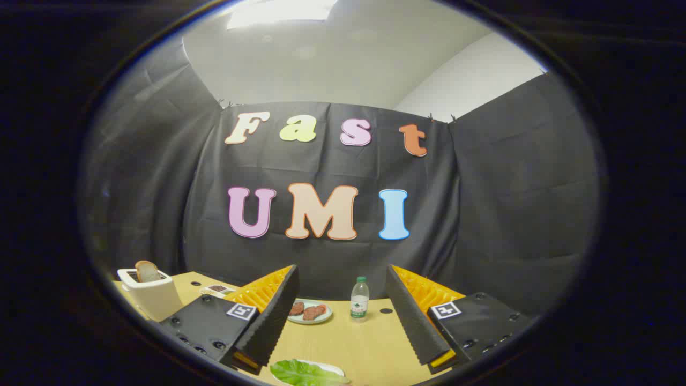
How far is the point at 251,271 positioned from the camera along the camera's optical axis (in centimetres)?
77.1

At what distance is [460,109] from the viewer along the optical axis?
105.8 centimetres

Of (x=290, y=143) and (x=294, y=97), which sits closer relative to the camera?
(x=290, y=143)

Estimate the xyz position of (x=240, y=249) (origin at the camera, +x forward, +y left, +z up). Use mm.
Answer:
(789, 581, -305)

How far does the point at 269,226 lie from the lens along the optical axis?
0.841 m

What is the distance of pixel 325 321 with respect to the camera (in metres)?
0.492

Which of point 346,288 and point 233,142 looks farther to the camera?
point 233,142

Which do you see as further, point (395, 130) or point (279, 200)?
point (395, 130)

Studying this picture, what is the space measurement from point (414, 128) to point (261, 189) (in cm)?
109.3

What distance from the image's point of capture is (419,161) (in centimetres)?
103.1

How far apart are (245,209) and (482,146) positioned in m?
1.428

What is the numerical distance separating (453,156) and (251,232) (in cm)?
136.4

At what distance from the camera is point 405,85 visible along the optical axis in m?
1.833

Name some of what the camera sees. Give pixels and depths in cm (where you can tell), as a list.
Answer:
- small clear water bottle (359, 299)
- cream toaster (152, 295)
- pale plate (325, 317): 49.8 cm
- smooth light wooden desk (370, 342)
- browned bread slice (146, 271)
- lettuce leaf (306, 373)

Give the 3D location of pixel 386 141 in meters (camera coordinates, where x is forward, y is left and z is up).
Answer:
(1.026, -0.239, 0.416)

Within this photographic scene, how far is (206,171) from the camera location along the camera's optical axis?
0.826 m

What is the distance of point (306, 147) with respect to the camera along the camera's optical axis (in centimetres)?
96.2

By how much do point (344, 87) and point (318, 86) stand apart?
367mm
